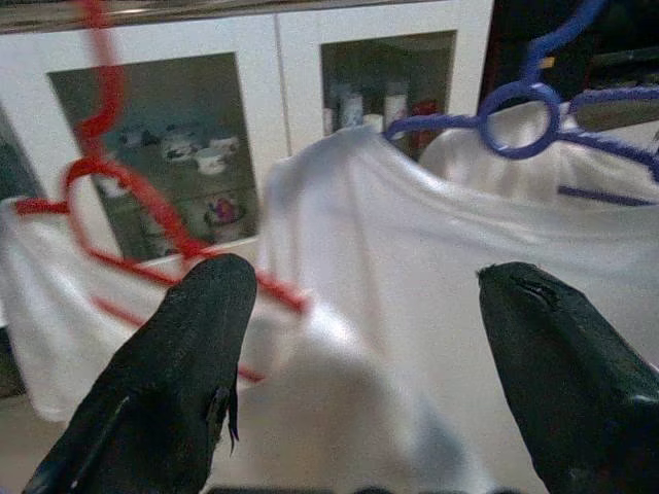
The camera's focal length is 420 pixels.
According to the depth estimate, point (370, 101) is 34.3 inches from the camera.
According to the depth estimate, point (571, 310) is 2.8 inches from the camera.
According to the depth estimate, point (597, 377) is 2.4 inches from the camera.
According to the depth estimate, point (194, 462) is 2.7 inches from the camera.
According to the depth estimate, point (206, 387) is 2.8 inches from the camera.
